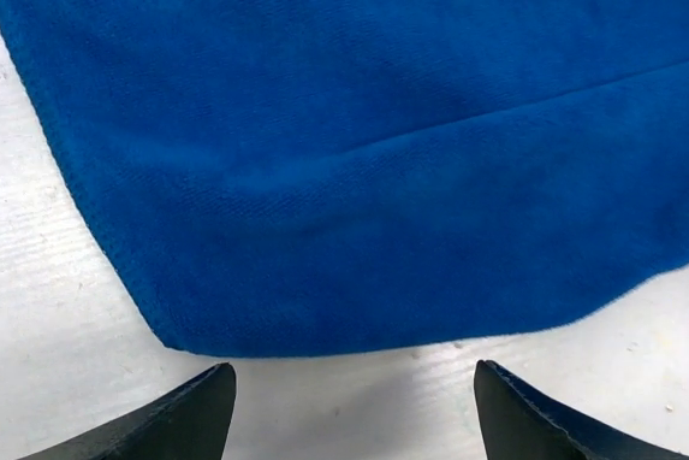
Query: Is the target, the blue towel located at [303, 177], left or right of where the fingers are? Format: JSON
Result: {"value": "left"}
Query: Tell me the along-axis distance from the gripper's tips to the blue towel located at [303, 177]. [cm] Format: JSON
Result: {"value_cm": 5.3}
